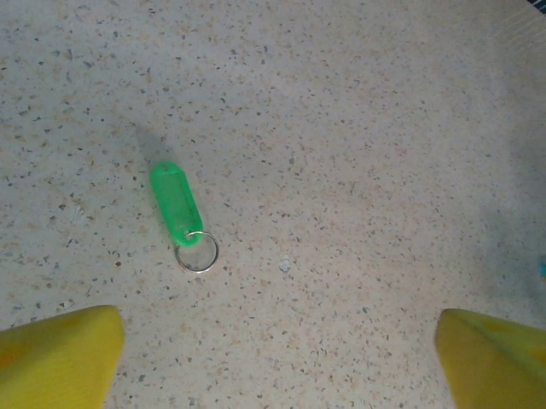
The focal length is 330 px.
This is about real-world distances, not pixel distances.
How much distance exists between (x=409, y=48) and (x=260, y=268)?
0.27m

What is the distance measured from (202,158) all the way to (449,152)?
24.9 centimetres

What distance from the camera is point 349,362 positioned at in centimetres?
22.2

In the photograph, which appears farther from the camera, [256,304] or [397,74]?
[397,74]

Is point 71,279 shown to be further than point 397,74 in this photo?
No

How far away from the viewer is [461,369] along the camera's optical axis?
0.08m

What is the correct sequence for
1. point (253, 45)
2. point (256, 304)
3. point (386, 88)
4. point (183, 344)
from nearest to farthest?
point (183, 344)
point (256, 304)
point (253, 45)
point (386, 88)

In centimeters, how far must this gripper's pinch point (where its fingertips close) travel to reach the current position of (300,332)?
12.6

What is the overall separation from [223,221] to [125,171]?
0.200 ft

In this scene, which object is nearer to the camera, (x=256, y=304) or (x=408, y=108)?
(x=256, y=304)

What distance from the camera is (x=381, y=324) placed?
0.24 m

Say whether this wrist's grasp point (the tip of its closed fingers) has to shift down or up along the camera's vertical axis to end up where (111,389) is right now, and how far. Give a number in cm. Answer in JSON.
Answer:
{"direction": "down", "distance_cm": 5.4}

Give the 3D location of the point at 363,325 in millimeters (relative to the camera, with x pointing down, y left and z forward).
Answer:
(86, -64, 234)

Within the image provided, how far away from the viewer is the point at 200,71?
8.26 inches

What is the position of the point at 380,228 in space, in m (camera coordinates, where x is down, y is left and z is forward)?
(0.019, -0.084, 0.259)

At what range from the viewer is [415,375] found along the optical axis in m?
0.25

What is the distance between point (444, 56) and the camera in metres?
0.35

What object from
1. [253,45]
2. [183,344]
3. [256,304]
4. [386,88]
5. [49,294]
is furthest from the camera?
[386,88]

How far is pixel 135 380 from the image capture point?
0.528ft

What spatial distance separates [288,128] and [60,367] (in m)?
0.20

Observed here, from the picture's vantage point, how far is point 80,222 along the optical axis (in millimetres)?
163

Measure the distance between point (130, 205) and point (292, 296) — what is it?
111 millimetres

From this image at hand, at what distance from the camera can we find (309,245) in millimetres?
224

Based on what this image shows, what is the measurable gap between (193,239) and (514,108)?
1.419ft

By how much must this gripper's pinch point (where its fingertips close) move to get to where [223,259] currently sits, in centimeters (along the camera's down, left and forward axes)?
(-0.2, 3.0, 10.1)

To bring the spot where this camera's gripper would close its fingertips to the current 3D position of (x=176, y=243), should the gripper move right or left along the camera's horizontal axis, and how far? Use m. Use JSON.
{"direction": "left", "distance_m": 0.054}

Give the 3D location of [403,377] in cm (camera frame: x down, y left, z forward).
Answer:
(12.7, -9.6, 24.2)
